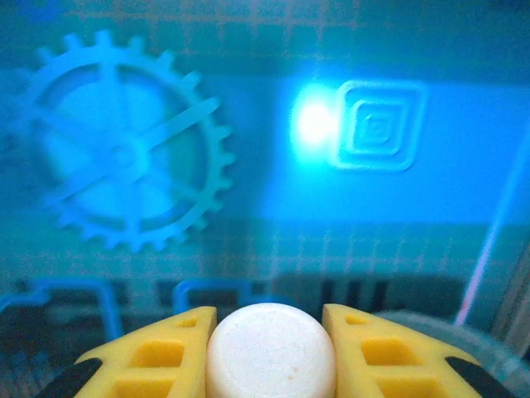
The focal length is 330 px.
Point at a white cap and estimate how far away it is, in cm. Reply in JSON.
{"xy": [271, 356], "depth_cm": 7.5}
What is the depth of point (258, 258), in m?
0.491
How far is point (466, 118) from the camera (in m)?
0.407
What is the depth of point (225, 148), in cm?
42.1
